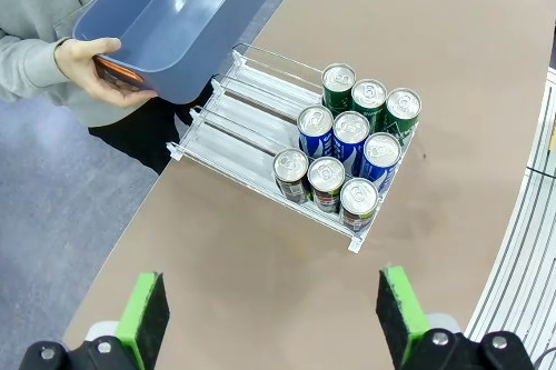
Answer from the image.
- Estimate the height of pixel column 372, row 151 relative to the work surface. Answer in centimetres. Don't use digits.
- Fourteen centimetres.
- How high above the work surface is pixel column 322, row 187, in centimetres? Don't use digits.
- Twelve centimetres.
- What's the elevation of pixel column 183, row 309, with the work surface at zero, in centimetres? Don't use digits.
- Zero centimetres.
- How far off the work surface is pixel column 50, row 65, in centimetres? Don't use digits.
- Thirty centimetres.
